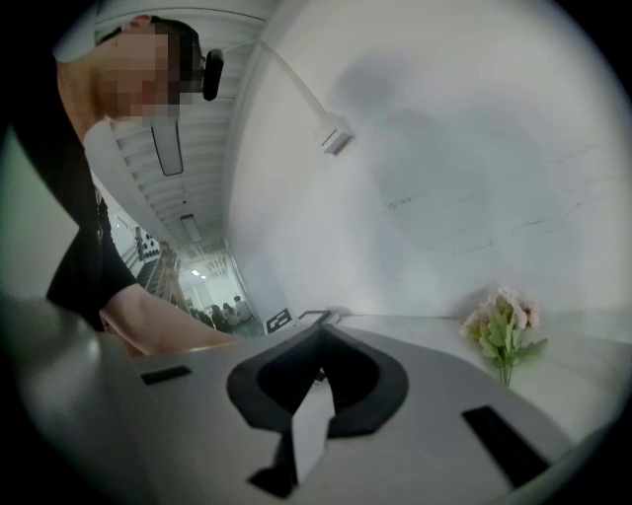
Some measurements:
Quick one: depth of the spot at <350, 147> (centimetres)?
37.2 cm.
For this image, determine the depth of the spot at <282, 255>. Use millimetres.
945 mm.
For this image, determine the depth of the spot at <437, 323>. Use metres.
0.303 m.
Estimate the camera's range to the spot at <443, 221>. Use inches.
10.3 in.
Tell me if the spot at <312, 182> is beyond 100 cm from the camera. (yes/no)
No.
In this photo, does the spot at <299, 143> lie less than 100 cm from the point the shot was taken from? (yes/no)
Yes.
